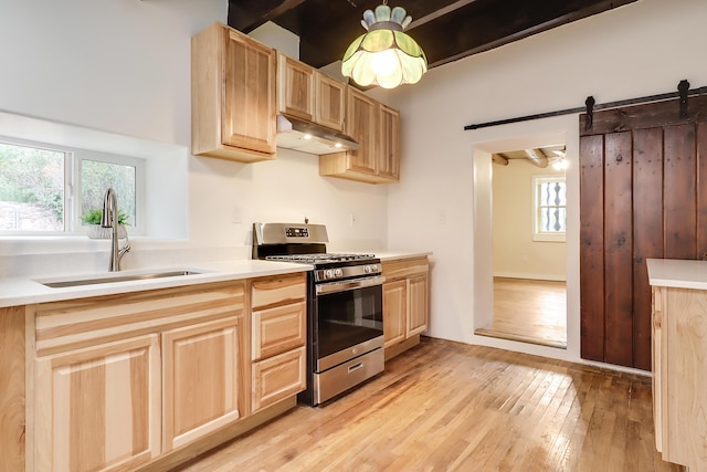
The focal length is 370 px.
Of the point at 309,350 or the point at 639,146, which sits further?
the point at 639,146

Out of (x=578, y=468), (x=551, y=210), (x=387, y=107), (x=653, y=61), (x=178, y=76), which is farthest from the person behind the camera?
(x=551, y=210)

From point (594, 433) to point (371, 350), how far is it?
4.65ft

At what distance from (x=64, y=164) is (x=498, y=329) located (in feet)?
12.8

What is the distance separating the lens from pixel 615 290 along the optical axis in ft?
9.66

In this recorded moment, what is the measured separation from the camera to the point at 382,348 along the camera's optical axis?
291cm

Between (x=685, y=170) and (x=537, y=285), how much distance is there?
4.65 m

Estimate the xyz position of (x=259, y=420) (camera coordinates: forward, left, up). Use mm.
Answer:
(2141, 540, -1055)

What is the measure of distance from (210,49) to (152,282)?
4.89 ft

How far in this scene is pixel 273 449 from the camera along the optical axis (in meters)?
1.91

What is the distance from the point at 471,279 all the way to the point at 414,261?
0.65 m

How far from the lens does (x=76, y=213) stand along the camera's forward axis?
2229 mm

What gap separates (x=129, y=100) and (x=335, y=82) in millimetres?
1471

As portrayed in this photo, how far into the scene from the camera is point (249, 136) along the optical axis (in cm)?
236

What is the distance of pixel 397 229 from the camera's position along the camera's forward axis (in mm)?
4199

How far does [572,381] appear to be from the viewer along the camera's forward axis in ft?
9.06

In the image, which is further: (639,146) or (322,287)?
(639,146)

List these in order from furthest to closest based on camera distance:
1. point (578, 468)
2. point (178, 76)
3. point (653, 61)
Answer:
point (653, 61) > point (178, 76) > point (578, 468)

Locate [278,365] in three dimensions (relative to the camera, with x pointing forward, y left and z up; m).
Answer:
(2.16, 0.43, -0.75)

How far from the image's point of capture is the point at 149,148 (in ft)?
7.74

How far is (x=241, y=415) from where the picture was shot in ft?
6.43

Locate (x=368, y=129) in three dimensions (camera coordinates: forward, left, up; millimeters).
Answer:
(3402, -136, 964)

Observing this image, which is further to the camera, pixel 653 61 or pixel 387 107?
pixel 387 107
